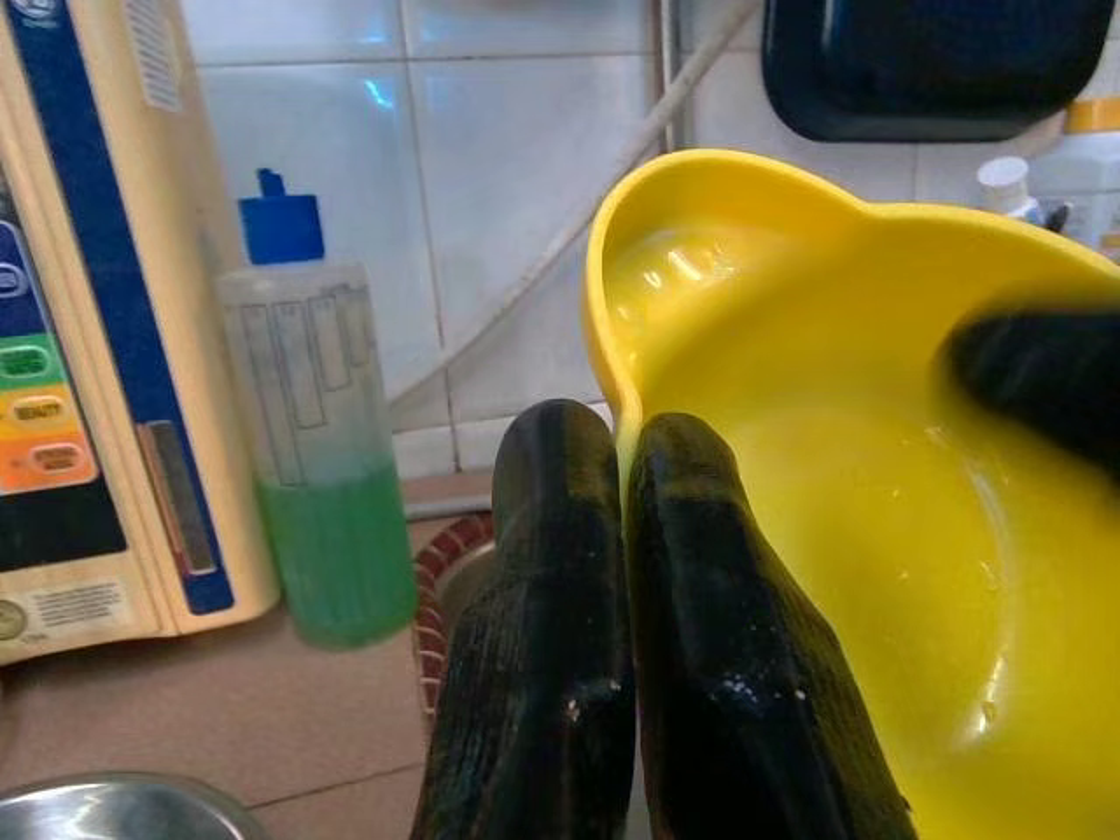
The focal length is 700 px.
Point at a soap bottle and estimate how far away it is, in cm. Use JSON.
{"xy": [326, 455], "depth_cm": 28.6}
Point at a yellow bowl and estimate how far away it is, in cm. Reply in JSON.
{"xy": [875, 492], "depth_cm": 15.5}
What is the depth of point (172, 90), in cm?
26.9
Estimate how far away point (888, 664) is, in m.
0.148
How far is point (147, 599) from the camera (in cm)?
28.7
